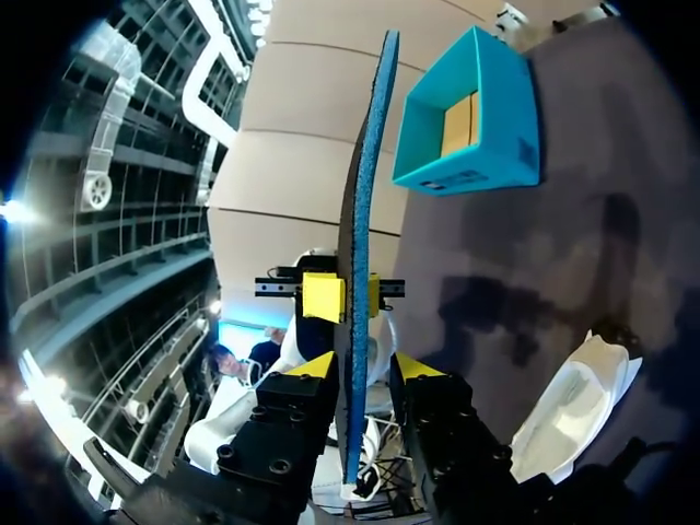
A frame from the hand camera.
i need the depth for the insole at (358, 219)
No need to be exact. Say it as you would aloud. eight centimetres
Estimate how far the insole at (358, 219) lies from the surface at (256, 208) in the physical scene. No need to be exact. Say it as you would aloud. one hundred fifty-five centimetres
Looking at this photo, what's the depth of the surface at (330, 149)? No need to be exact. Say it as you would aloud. one hundred fifty-eight centimetres
